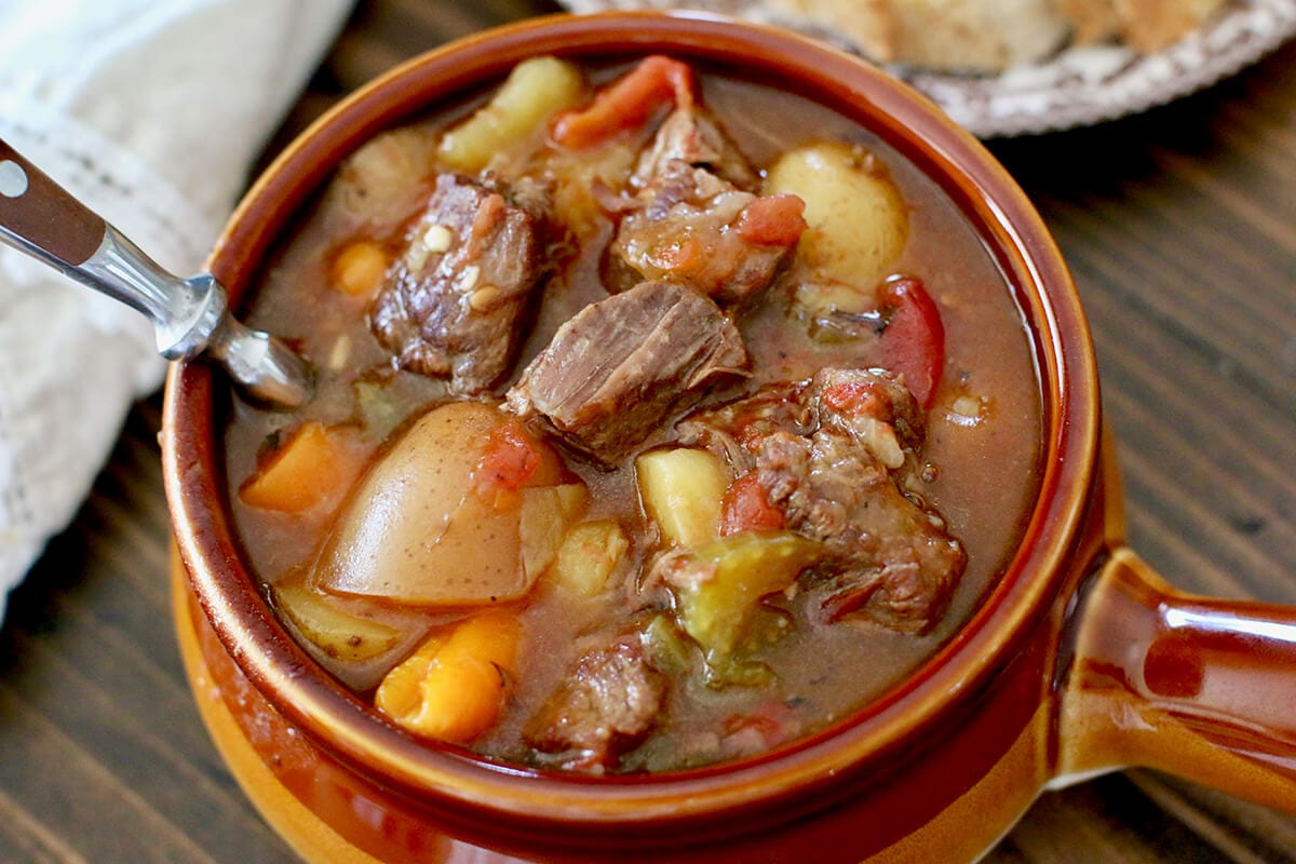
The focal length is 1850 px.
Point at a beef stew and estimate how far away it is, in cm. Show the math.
Pixel: (634, 420)
Endpoints: (232, 466), (1036, 381)
Apparent span = √((1036 − 232)² + (466 − 381)²) = 808 px
Real span ≈ 11.2 cm
Distance = focal length × real span ÷ apparent span = 1850 × 11.2 ÷ 808 = 25.6 cm
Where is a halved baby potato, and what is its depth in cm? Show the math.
Pixel: (443, 515)
Endpoints: (313, 580), (557, 459)
Apparent span = √((557 − 313)² + (580 − 459)²) = 272 px
Real span ≈ 3.7 cm
Distance = focal length × real span ÷ apparent span = 1850 × 3.7 ÷ 272 = 25.2 cm
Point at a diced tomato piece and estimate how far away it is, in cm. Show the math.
Pixel: (626, 103)
Endpoints: (553, 142), (689, 69)
Apparent span = √((689 − 553)² + (142 − 69)²) = 154 px
Real span ≈ 2.4 cm
Distance = focal length × real span ÷ apparent span = 1850 × 2.4 ÷ 154 = 28.8 cm
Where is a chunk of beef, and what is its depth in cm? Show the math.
Pixel: (847, 488)
Endpoints: (769, 388), (940, 618)
Apparent span = √((940 − 769)² + (618 − 388)²) = 287 px
Real span ≈ 3.8 cm
Distance = focal length × real span ÷ apparent span = 1850 × 3.8 ÷ 287 = 24.5 cm
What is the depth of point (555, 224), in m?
0.28
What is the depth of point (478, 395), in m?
0.27
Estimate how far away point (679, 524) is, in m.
0.25
